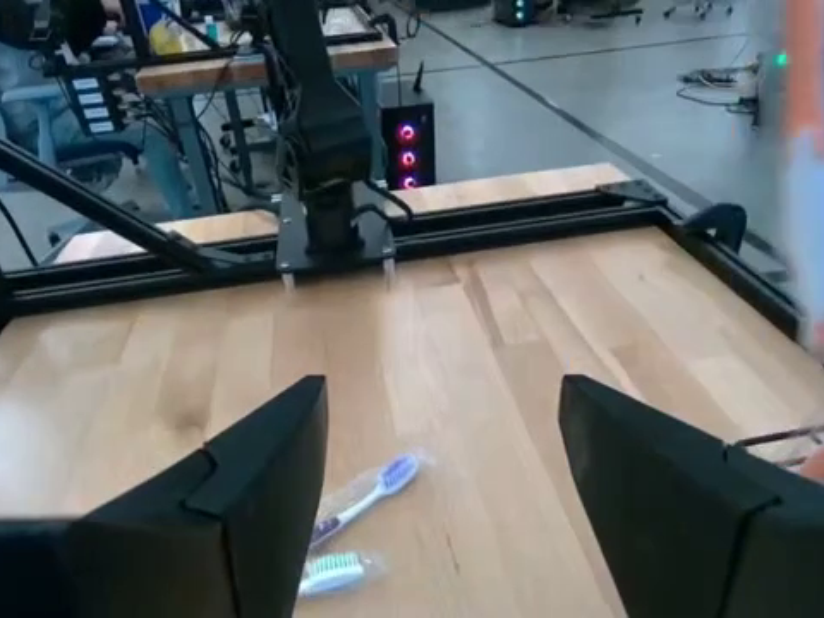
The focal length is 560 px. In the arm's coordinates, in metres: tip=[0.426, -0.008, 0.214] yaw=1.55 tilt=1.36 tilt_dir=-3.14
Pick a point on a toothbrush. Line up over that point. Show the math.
Toothbrush: pixel (395, 474)
Where the gripper would land: below the picture
Gap right in the picture ~ -0.033 m
Gap up in the picture ~ 0.165 m
Picture right, in the arm's axes = (cos(yaw), sin(yaw)) = (cos(1.55), sin(1.55)) = (0.021, 1.000)
Picture up, in the arm's axes = (-sin(yaw), cos(yaw)) = (-1.000, 0.021)
Move = gap right * picture right + gap up * picture up = -0.033 * (0.021, 1.000) + 0.165 * (-1.000, 0.021) = (-0.166, -0.030) m
Target = tip + move = (0.426, -0.008) + (-0.166, -0.030) = (0.260, -0.038) m
Distance to move = sqrt((-0.166)**2 + (-0.030)**2) = 0.169 m
Lined up already (within 0.02 m)? 0.169 >= 0.02, so no
